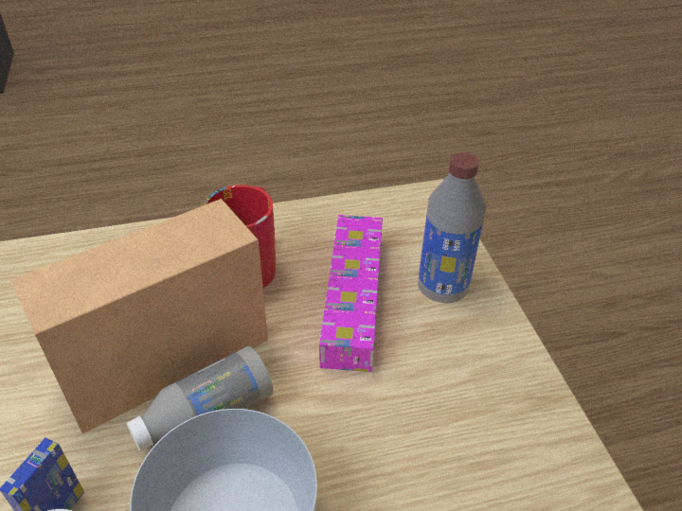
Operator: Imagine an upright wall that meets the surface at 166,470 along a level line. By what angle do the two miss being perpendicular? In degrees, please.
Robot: 76
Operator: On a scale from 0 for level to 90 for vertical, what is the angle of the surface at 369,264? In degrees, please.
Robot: 0
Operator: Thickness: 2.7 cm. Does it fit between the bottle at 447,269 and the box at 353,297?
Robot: yes
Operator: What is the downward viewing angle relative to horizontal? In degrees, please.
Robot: 43
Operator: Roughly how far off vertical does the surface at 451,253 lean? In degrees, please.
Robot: 0
